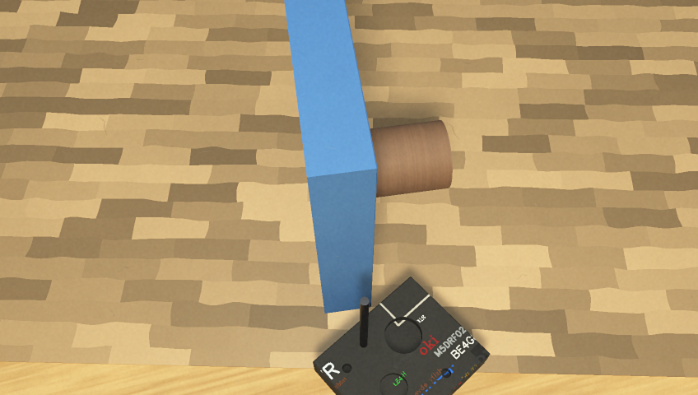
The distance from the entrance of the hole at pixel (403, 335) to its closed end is 5 mm.
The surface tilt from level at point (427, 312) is 0°.
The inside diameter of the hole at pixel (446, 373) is 5 mm.
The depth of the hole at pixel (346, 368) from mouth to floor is 5 mm.
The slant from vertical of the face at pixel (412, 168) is 41°.
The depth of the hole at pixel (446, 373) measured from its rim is 5 mm.
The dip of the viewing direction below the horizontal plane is 60°.
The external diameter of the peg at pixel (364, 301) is 4 mm.
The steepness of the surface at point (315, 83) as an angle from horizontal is 0°.
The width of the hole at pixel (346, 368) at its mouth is 5 mm.
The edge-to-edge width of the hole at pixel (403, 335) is 22 mm.
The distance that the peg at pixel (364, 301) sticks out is 68 mm.
